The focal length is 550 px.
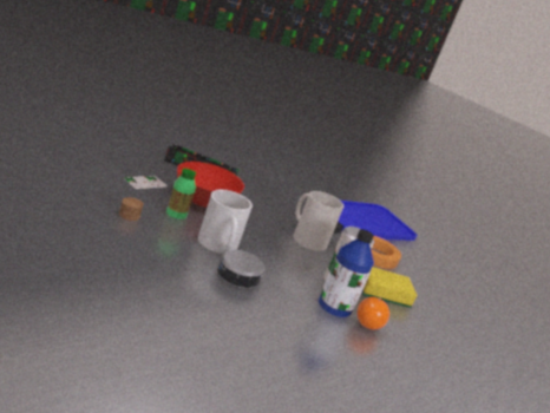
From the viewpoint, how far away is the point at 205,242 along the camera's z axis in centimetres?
110.9

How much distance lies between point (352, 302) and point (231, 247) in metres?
0.265

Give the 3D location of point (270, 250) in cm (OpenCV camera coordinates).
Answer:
(-0.9, 9.5, 118.9)

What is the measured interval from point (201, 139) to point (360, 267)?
85.4 centimetres

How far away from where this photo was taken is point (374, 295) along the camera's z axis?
1.143 metres

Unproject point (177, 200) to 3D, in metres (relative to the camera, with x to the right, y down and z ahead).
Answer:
(-0.203, -0.014, 1.166)

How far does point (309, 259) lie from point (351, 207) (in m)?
0.413

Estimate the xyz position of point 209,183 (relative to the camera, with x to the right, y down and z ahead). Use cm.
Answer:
(-15.9, -5.6, 135.2)

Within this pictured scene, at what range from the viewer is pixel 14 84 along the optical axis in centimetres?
159.6

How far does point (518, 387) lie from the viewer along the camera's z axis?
1016 mm

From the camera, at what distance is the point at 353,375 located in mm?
893

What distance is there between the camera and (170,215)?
3.880 ft

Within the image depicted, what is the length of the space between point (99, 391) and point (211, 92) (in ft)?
5.611

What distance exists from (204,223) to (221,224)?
0.139 feet

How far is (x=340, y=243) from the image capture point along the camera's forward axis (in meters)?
1.105

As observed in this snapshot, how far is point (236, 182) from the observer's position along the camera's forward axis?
1.333m

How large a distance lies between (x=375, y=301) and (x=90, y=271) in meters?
0.502

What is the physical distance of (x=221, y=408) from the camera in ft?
2.438
